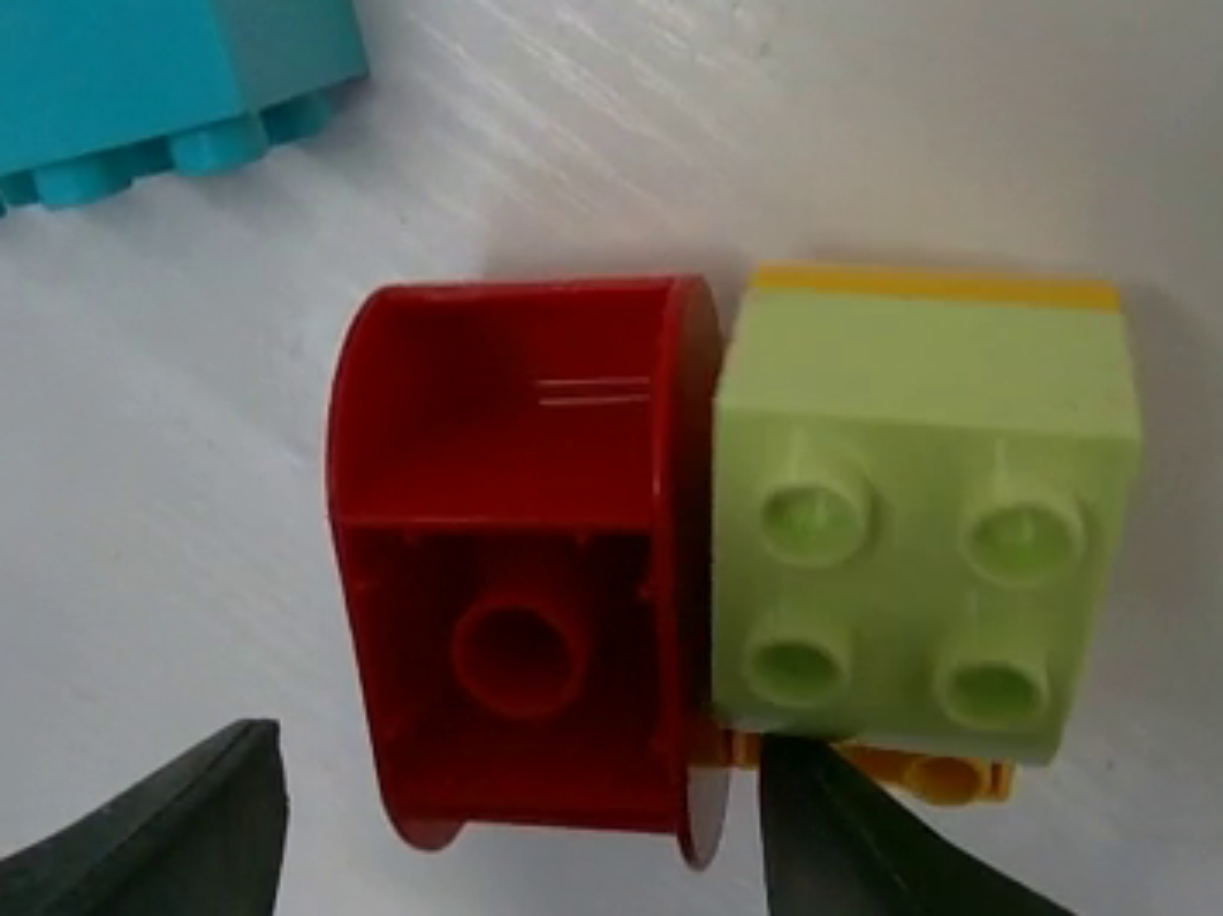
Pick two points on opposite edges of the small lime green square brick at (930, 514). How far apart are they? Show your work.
Actual span ≈ 3.2 cm
Endpoints: (718, 500), (1121, 527)
Apparent span = sqrt((1121 - 718)^2 + (527 - 500)^2) = 404 px
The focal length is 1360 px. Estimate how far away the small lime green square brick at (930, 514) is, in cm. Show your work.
Depth = focal length * actual span / apparent span = 1360 * 3.2 / 404 = 10.8 cm
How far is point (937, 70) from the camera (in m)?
0.13
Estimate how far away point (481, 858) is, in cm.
19.4
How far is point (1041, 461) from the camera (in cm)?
10.6
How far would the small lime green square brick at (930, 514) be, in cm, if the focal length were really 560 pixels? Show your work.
Depth = focal length * actual span / apparent span = 560 * 3.2 / 404 = 4.4 cm
